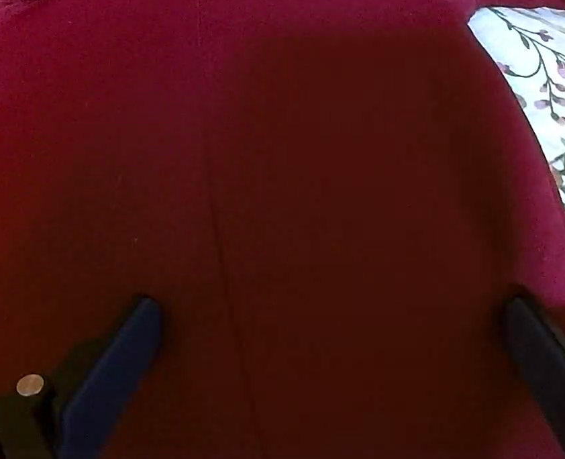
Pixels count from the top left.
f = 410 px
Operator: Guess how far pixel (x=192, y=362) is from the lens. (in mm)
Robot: 106
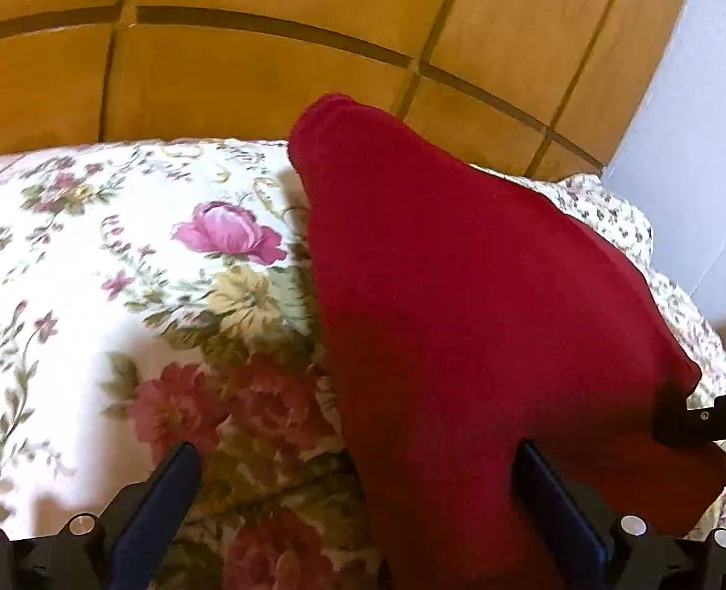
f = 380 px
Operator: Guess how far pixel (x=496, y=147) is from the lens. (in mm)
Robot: 656
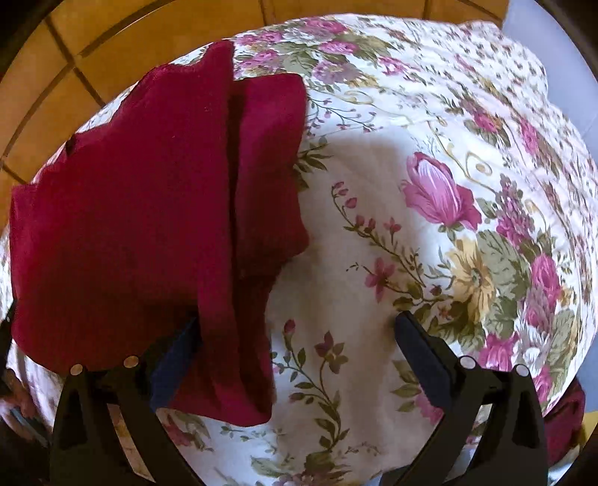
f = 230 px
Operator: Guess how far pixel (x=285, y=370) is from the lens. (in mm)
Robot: 103
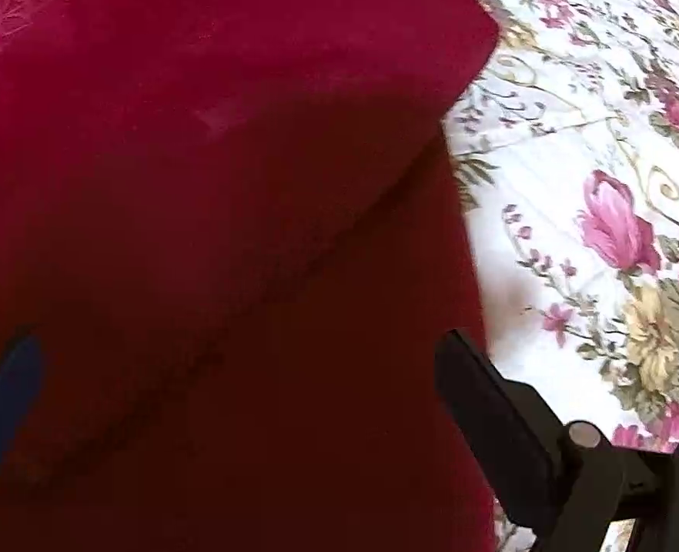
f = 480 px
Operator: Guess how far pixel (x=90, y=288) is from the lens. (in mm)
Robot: 172
